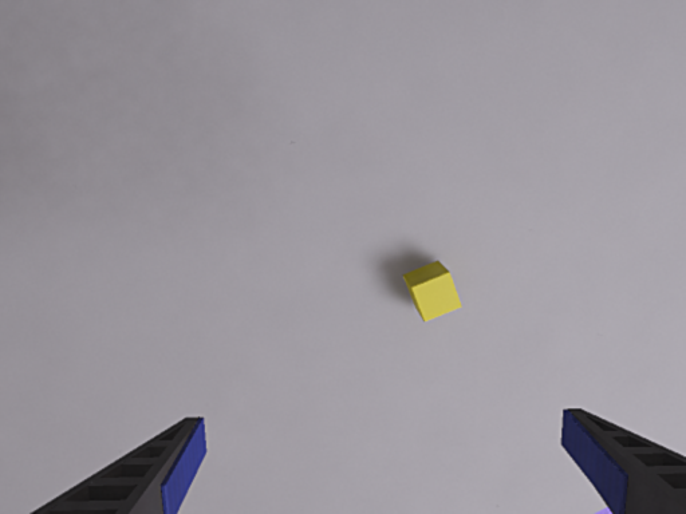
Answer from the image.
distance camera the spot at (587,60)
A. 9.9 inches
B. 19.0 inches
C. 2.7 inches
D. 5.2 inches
A. 9.9 inches
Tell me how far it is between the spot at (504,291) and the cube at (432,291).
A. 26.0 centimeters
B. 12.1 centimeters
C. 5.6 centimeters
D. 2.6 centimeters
C. 5.6 centimeters
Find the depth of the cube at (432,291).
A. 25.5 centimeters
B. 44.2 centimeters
A. 25.5 centimeters
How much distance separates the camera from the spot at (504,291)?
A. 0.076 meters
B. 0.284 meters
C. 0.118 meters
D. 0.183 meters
B. 0.284 meters
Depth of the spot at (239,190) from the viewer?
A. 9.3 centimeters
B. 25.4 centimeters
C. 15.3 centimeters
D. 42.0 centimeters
B. 25.4 centimeters
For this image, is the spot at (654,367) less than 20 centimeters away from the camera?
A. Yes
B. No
B. No
